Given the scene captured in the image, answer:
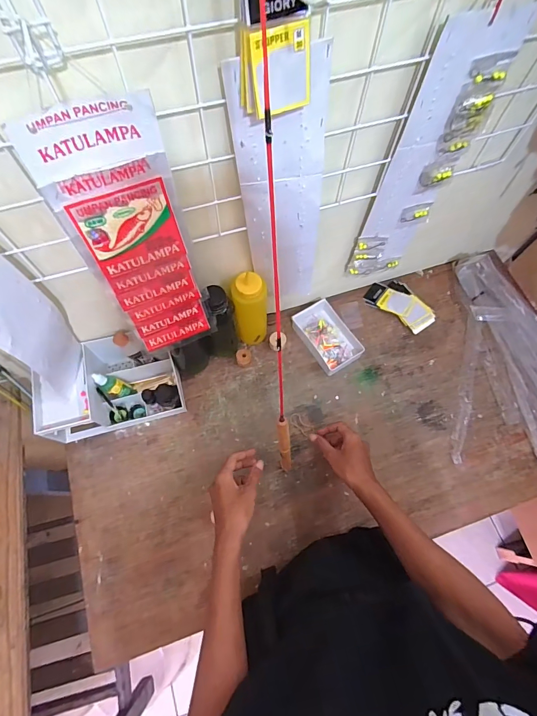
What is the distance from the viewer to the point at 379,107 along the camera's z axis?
16.55 inches

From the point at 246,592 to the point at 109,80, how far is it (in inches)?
26.43

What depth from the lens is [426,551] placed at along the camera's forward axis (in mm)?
456

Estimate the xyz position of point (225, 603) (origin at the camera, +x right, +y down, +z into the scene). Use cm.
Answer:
(-5.1, 29.5, 44.4)

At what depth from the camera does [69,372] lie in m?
0.609

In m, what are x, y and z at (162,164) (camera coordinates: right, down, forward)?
(-0.106, -0.193, 0.368)

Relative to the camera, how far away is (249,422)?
0.697m

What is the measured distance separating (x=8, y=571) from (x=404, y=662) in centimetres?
53.4

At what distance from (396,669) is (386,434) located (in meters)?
0.427

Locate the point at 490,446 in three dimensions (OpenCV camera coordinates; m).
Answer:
(0.409, 0.162, 0.679)

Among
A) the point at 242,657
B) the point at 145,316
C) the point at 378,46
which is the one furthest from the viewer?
the point at 145,316

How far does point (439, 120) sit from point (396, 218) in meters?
0.158

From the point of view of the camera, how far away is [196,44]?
30.7cm

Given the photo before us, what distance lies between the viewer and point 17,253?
43.4 cm

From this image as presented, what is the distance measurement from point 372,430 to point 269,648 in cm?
39.6

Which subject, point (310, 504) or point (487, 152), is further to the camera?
point (310, 504)

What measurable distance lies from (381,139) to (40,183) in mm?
391

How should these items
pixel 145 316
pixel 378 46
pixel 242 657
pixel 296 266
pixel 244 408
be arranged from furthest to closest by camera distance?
pixel 244 408
pixel 296 266
pixel 145 316
pixel 242 657
pixel 378 46

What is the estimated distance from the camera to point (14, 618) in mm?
507

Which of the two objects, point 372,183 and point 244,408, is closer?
point 372,183

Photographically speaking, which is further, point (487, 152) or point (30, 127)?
point (487, 152)

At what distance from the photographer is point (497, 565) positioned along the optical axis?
1252 mm

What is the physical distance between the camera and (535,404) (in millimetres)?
692
